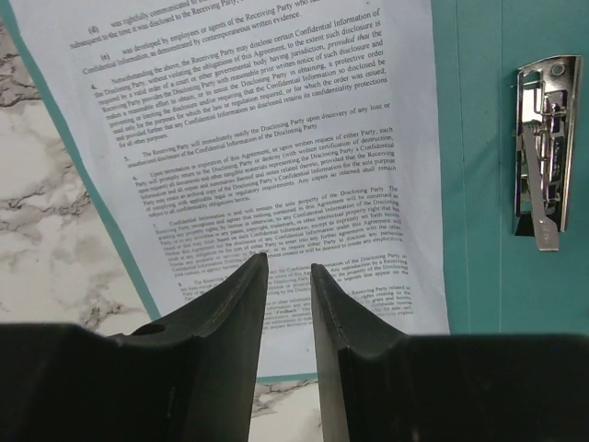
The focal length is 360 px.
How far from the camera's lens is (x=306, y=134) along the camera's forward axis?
0.676 ft

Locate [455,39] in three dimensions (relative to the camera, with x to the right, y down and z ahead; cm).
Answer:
(7.9, -9.3, 17.8)

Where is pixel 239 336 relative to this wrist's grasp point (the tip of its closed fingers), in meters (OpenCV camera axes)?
(-0.011, 0.015, -0.039)

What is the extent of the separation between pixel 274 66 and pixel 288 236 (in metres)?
0.10

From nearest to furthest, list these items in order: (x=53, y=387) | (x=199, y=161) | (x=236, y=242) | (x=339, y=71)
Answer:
(x=53, y=387)
(x=339, y=71)
(x=199, y=161)
(x=236, y=242)

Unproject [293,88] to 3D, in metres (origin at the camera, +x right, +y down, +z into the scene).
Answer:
(-0.002, -0.074, 0.196)

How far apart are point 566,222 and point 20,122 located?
33.6cm

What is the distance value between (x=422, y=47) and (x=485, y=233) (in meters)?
0.12

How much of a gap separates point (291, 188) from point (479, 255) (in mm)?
127

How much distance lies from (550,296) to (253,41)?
0.24m

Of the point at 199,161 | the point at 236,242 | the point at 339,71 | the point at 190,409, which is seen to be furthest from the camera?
the point at 236,242

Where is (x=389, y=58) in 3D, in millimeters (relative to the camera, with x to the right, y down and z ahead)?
(48, -86, 184)

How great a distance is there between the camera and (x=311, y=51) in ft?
0.61

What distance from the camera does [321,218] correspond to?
8.94 inches

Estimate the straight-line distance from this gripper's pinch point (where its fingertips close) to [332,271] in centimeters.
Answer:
9.9

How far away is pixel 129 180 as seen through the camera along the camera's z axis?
8.99 inches

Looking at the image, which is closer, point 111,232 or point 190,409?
point 190,409

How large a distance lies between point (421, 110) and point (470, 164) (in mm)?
44

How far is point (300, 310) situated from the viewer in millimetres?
260

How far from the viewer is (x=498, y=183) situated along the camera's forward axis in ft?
0.68

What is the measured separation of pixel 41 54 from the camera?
20.1cm

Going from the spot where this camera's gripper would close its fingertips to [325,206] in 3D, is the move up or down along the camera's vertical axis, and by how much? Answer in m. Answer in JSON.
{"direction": "up", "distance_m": 0.030}

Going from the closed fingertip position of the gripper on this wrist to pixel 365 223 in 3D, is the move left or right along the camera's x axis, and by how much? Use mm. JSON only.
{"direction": "right", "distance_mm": 50}

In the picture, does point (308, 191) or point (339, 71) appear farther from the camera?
point (308, 191)

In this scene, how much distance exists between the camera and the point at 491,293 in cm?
23.9

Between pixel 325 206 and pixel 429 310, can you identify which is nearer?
pixel 325 206

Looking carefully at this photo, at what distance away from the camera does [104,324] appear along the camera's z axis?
0.944ft
